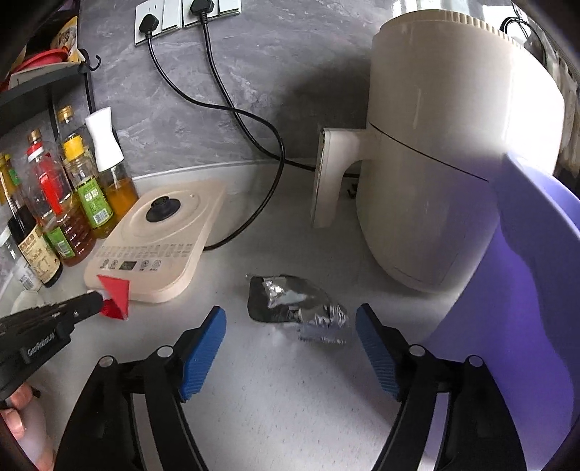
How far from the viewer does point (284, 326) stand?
7.30 inches

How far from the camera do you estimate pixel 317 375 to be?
152 millimetres

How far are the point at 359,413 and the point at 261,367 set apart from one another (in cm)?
8.5

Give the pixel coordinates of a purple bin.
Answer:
[525, 308]

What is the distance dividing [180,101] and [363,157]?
0.934ft

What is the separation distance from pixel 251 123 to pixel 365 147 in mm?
193

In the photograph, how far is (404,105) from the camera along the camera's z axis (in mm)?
126

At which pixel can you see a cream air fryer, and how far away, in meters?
(446,152), 0.111 meters

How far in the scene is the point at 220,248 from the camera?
0.849 feet

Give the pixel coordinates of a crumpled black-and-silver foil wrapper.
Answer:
[293,304]

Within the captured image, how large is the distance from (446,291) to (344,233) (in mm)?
142

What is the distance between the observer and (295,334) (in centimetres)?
17.9

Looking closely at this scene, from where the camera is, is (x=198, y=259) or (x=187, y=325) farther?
(x=198, y=259)

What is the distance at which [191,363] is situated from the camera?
2.60 inches

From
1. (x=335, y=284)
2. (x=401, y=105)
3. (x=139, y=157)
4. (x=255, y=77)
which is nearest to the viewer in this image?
(x=401, y=105)

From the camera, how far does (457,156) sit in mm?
107

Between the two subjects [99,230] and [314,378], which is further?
[99,230]

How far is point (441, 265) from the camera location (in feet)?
0.53

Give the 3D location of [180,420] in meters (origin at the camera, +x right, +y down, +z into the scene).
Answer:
(-0.029, 0.045, 0.040)

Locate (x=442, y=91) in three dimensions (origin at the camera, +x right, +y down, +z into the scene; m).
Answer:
(0.097, -0.100, 0.090)
